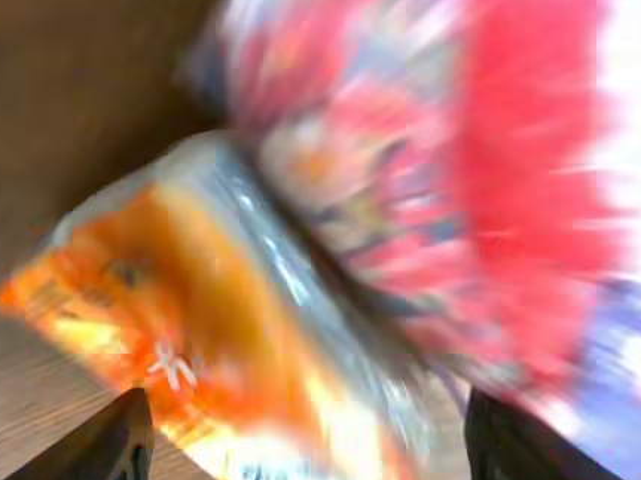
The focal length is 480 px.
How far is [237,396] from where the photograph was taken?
0.094 meters

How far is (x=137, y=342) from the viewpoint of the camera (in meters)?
0.089

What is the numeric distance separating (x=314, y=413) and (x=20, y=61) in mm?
90

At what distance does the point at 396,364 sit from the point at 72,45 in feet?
0.302

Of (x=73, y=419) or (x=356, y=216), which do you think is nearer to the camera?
(x=356, y=216)

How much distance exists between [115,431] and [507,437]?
6.3cm

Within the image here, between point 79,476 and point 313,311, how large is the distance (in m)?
0.047

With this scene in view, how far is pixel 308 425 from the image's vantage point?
3.84 inches

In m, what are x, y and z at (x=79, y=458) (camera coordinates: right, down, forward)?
(-0.034, 0.031, 0.068)

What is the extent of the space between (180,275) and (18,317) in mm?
44

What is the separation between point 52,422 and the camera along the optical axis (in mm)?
110

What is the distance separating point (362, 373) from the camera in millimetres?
99

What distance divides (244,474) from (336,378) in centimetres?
2.8

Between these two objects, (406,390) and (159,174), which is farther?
(406,390)

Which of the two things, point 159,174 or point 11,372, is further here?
point 11,372

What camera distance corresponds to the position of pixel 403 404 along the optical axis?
10.4 centimetres

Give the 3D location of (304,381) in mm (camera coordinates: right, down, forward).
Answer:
(-3, 28, 96)

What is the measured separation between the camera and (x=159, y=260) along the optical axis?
0.281ft

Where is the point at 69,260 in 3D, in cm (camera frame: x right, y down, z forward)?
(-4.4, 0.4, 8.4)

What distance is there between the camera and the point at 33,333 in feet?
0.342

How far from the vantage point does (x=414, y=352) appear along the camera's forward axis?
101mm
